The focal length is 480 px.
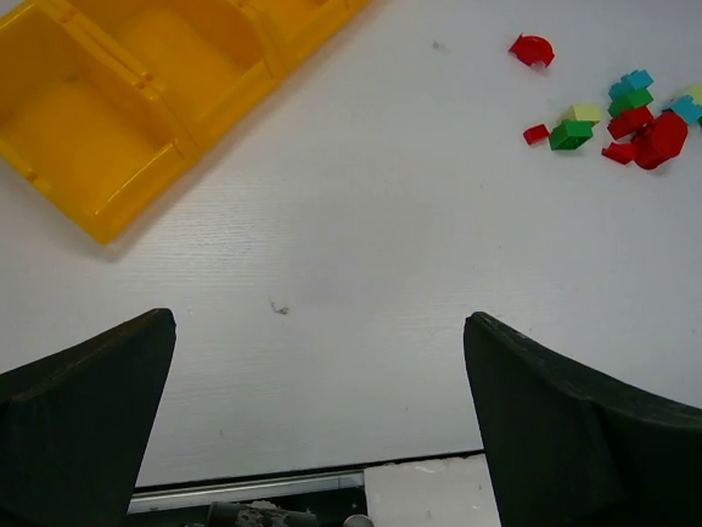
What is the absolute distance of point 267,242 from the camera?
1.480ft

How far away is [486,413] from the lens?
128 mm

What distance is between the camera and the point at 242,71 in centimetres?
48.5

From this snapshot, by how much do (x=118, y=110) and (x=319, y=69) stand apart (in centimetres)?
20.9

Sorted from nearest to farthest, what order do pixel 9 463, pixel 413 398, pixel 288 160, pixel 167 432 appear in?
pixel 9 463 < pixel 167 432 < pixel 413 398 < pixel 288 160

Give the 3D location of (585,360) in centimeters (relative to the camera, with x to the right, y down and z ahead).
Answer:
(23.6, 9.8, 48.4)

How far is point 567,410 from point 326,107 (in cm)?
46.3

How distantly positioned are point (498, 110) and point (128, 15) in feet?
1.326

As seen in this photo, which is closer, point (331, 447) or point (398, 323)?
point (331, 447)

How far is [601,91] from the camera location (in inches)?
22.88

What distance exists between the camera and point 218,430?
0.401 m

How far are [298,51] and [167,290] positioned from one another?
0.872ft

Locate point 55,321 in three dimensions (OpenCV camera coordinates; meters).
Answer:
(-0.255, 0.050, 0.397)

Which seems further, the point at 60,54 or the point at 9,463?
the point at 60,54

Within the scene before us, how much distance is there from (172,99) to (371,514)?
0.390m

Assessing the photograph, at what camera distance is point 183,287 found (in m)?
0.425

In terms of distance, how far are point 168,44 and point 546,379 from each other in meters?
0.508

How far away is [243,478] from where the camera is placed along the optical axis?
0.398 metres

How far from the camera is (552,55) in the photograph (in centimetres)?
55.9

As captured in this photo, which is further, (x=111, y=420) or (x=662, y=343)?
(x=662, y=343)

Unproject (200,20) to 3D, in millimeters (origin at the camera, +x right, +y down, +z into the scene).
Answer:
(-152, -244, 469)

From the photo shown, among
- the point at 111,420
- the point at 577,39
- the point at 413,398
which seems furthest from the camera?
the point at 577,39

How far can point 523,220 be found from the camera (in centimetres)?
51.3
